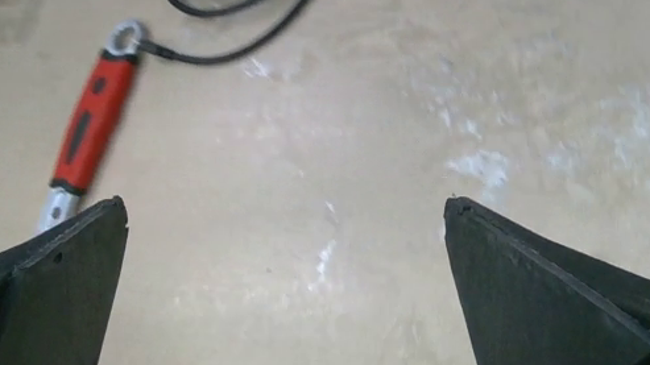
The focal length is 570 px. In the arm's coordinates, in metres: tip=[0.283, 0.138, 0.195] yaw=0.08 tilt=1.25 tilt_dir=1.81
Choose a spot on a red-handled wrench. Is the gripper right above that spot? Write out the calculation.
Red-handled wrench: pixel (106, 92)
Where the gripper would land: (438, 271)
Error right in the image ≈ -0.221 m
Error up in the image ≈ 0.132 m
Image right, in the arm's axes = (cos(yaw), sin(yaw)) = (cos(0.08), sin(0.08)) = (0.997, 0.080)
Image up, in the arm's axes = (-sin(yaw), cos(yaw)) = (-0.080, 0.997)
Move = error right · image right + error up · image up = -0.221 · (0.997, 0.080) + 0.132 · (-0.080, 0.997) = (-0.231, 0.114) m
New position = tip + move = (0.283, 0.138) + (-0.231, 0.114) = (0.052, 0.252) m
Distance to move = √((-0.231)² + 0.114²) = 0.258 m
Lined up (within 0.02 m)? 0.258 ≥ 0.02, so no
